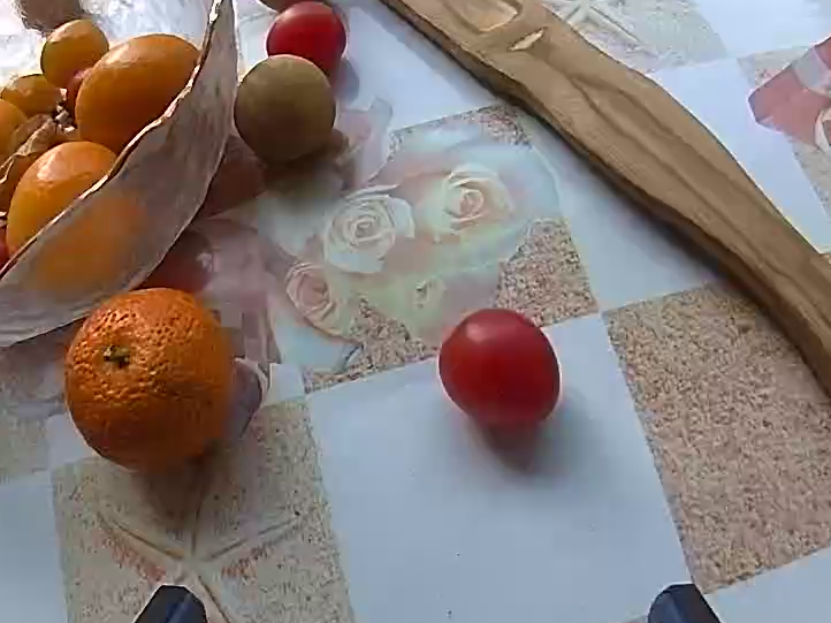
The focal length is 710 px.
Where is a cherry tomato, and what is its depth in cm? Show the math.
Pixel: (497, 367)
Endpoints: (458, 324), (546, 418)
Apparent size = sqrt((546 - 458)^2 + (418 - 324)^2) = 129 px
Physical size: about 2.4 cm
Distance from the camera = focal length * physical size / apparent size = 710 * 2.4 / 129 = 13.2 cm
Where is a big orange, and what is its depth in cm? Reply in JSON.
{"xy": [149, 377], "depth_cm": 12.5}
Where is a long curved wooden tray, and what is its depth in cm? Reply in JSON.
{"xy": [672, 134], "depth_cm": 14.9}
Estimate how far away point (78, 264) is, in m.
0.12
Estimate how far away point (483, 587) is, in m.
0.14
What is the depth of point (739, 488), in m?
0.14
